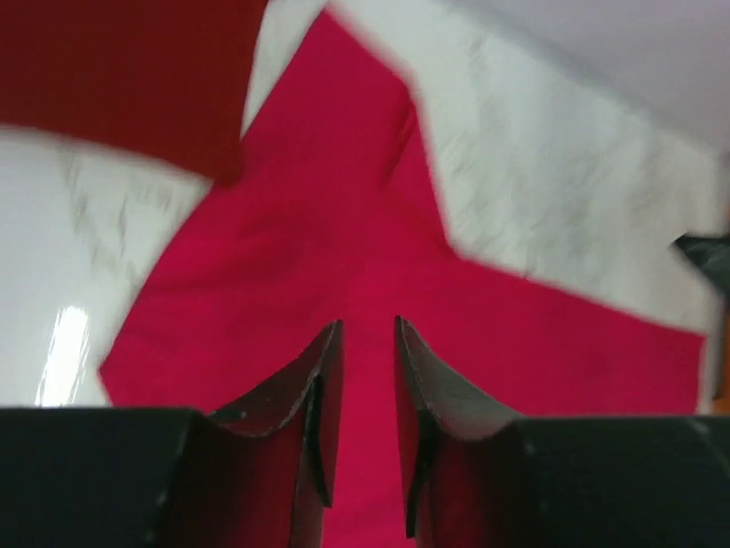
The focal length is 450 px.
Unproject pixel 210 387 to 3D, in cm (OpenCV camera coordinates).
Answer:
(-11.4, 7.9, 31.6)

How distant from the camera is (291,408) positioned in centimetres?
7.8

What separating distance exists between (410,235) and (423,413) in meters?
0.32

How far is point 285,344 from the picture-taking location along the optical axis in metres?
0.34

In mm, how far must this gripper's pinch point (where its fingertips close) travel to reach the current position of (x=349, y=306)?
218

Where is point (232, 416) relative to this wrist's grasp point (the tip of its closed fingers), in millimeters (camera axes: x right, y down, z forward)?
(-21, 4, -77)

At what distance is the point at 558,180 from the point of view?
48.0cm

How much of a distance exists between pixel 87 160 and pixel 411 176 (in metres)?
0.25

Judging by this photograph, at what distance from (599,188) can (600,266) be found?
0.09m

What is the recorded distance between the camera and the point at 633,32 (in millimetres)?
397

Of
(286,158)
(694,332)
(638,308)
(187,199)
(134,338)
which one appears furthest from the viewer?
(694,332)

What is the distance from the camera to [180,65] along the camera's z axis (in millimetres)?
295

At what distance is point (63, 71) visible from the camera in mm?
260

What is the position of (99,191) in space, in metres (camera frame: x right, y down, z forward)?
(-0.181, -0.056, 0.295)

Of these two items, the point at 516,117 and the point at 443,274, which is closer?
the point at 443,274

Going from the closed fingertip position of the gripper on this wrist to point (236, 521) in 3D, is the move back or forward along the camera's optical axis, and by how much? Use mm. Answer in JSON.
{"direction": "back", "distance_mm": 99}

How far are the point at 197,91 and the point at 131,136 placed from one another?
5.4 cm

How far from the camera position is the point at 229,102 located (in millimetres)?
311

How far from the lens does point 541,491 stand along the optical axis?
1.24 inches

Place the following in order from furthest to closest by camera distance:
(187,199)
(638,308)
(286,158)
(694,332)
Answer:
1. (694,332)
2. (638,308)
3. (286,158)
4. (187,199)

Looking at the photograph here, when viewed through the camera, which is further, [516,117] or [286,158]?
[516,117]

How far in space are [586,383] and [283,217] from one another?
37.2cm

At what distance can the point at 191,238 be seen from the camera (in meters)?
0.31

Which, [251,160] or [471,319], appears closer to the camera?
[251,160]

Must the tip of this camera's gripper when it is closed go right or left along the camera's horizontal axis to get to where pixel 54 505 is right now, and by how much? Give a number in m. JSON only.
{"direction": "left", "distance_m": 0.020}

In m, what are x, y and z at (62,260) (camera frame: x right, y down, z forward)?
(-0.199, -0.010, 0.285)

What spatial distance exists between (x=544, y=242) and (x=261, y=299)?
11.81 inches
